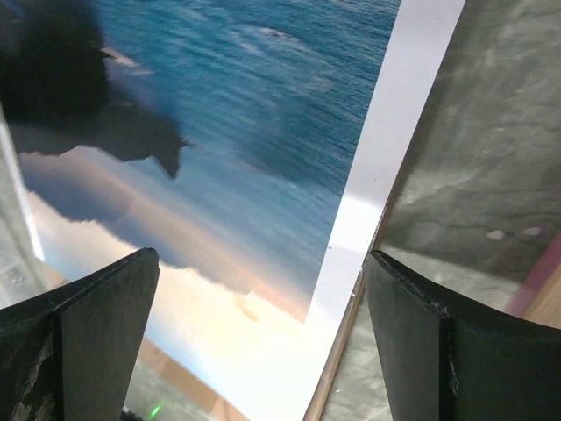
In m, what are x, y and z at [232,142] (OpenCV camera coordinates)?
(-0.022, -0.031, 0.173)

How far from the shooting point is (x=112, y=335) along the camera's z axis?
0.108 meters

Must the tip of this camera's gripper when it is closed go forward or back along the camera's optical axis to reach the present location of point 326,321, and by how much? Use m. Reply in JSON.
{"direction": "forward", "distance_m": 0.046}

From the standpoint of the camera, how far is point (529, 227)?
126 millimetres

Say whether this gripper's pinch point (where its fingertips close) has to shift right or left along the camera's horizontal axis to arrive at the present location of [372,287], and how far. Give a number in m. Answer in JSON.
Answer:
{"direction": "right", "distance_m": 0.041}

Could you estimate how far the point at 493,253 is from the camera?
0.136 meters

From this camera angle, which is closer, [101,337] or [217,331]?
[101,337]

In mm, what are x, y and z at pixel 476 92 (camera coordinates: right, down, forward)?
(59, -36, 115)

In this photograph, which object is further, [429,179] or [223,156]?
[223,156]

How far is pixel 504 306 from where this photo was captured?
0.143 metres

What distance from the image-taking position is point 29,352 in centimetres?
7.1

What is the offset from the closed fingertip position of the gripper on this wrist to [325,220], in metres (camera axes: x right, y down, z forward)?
(0.027, -0.014, 0.016)

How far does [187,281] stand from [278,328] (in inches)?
2.78

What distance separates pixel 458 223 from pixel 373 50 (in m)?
0.067

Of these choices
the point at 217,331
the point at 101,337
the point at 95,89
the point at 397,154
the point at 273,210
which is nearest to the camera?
the point at 101,337

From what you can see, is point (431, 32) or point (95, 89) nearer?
point (431, 32)

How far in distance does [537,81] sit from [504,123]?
0.55 inches

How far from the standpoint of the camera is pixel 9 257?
40.8cm

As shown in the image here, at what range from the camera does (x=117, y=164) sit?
0.233 m

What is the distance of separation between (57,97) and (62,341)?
0.677 ft

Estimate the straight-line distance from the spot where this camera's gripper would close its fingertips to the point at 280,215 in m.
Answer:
0.034

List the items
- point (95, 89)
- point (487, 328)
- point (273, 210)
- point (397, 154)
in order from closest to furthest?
point (487, 328), point (397, 154), point (273, 210), point (95, 89)

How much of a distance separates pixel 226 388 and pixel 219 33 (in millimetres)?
248

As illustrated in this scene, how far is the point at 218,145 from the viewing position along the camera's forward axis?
7.06 inches

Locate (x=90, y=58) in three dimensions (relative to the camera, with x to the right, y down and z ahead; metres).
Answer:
(-0.103, -0.082, 0.202)

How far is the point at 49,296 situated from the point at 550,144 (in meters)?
0.145

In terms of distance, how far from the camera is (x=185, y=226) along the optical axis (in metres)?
0.223
